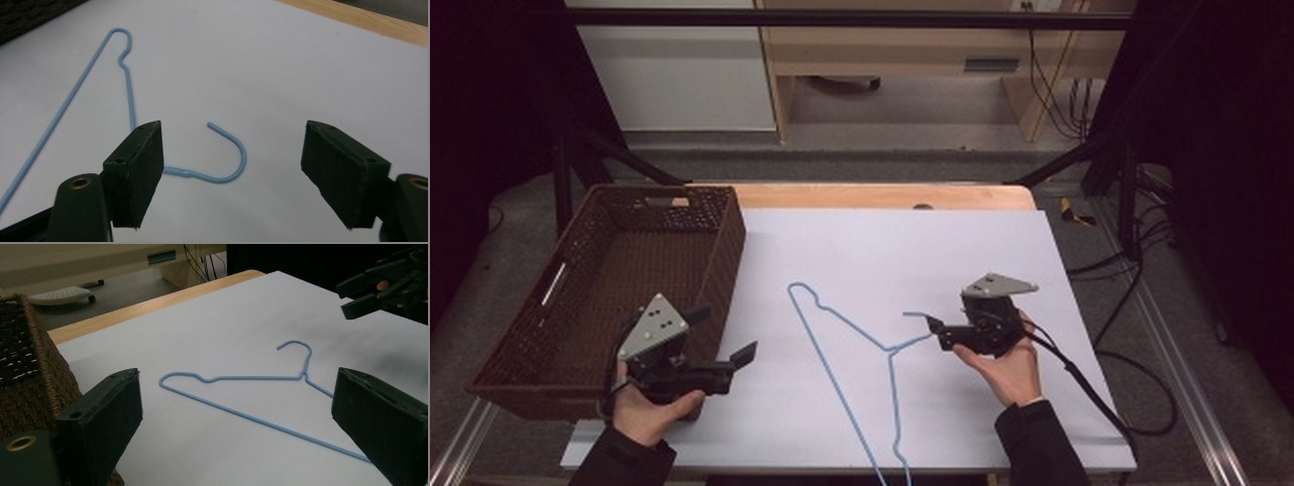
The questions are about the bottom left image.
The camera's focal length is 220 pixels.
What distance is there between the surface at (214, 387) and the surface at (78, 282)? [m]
1.325 m

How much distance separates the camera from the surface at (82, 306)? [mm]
1636 mm

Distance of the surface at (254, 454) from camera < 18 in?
yes

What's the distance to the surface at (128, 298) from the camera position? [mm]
1727 mm

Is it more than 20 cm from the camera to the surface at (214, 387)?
yes

